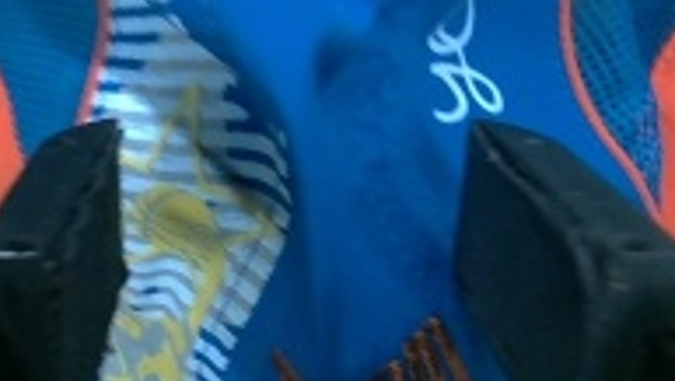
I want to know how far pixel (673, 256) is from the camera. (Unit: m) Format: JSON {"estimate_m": 0.071}
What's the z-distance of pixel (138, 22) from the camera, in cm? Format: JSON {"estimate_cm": 10.7}
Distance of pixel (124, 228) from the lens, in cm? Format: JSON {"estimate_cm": 10.3}
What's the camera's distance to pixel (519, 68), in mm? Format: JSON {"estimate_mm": 123}
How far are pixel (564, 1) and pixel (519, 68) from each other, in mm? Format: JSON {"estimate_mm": 15}
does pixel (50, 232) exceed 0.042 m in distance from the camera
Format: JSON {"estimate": true}
